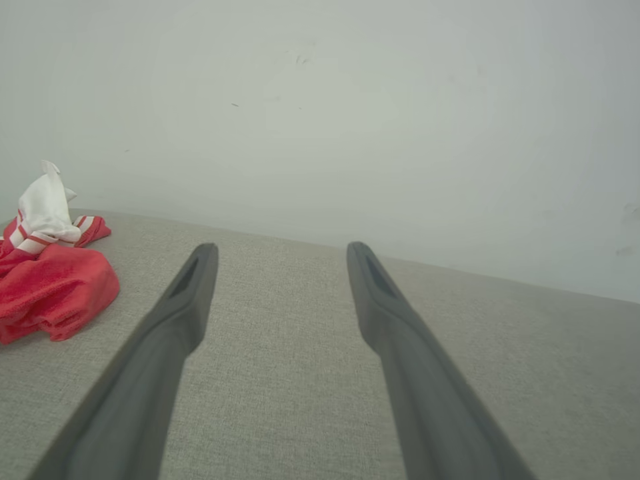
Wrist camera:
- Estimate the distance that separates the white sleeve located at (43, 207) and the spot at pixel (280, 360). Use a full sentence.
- distance from the white sleeve located at (43, 207) to the spot at pixel (280, 360) is roughly 11.3 inches
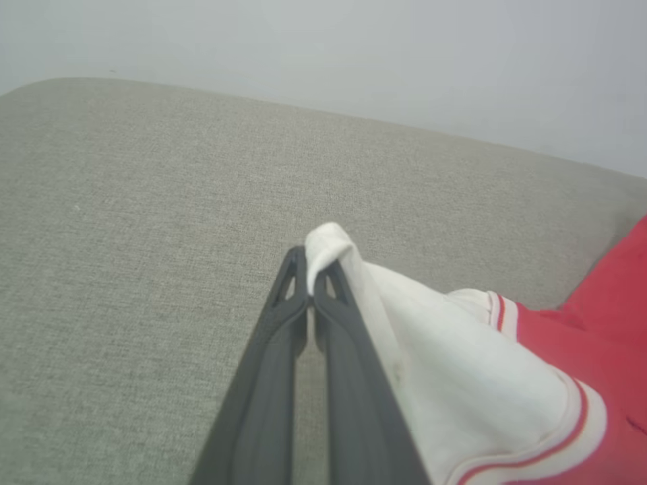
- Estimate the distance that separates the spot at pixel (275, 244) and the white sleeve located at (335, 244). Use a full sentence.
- distance from the spot at pixel (275, 244) to the white sleeve located at (335, 244) is roughly 5.3 inches
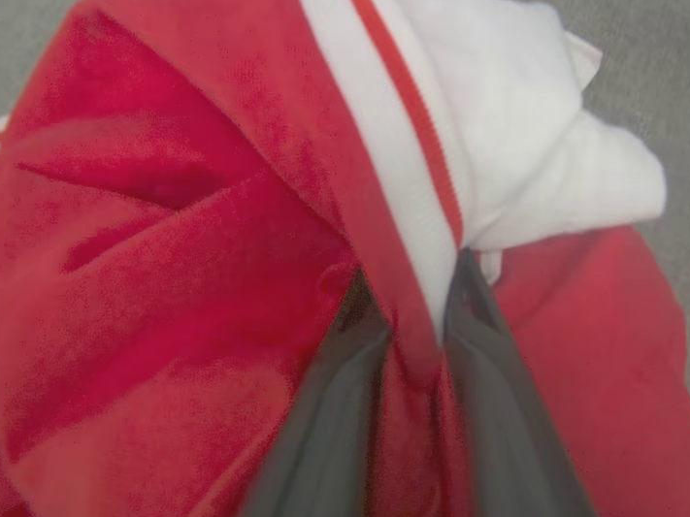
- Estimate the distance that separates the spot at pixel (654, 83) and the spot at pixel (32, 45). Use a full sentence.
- distance from the spot at pixel (654, 83) to the spot at pixel (32, 45) is roughly 9.3 inches
